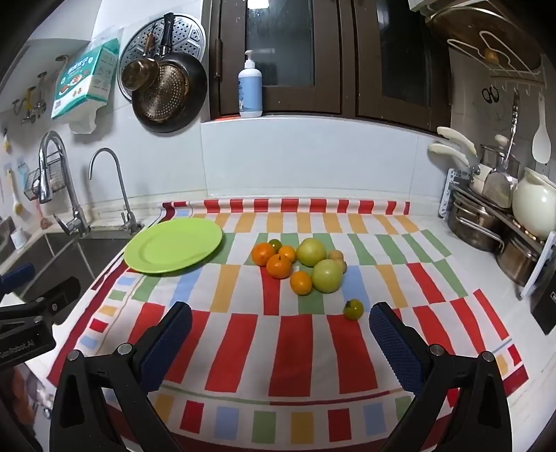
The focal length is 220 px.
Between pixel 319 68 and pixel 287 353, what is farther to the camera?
pixel 319 68

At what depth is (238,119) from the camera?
0.487m

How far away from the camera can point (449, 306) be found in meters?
0.252

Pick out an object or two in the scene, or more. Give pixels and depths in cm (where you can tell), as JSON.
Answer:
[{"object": "empty lime-green plate", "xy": [173, 249], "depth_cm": 40.9}, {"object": "pump bottle", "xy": [249, 87], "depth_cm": 44.7}, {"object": "white jug", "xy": [533, 204]}]

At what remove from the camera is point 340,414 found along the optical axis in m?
0.147

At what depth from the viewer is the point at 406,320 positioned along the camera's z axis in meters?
0.245

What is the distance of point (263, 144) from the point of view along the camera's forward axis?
1.683ft

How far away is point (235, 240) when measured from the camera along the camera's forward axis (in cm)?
44.8

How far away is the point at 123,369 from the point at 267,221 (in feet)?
1.574

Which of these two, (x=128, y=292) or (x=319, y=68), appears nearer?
(x=128, y=292)

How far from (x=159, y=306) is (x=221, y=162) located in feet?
1.274

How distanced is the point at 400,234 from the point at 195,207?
1.773 ft

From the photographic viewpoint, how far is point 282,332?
0.248 meters

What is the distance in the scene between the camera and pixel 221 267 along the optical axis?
36.6cm

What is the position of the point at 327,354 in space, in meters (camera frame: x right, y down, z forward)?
(0.058, 0.150, 0.216)

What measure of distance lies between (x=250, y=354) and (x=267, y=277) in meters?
0.142

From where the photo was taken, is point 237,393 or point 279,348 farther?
point 279,348

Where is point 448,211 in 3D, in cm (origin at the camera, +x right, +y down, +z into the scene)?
(53.3, -5.6, 52.2)
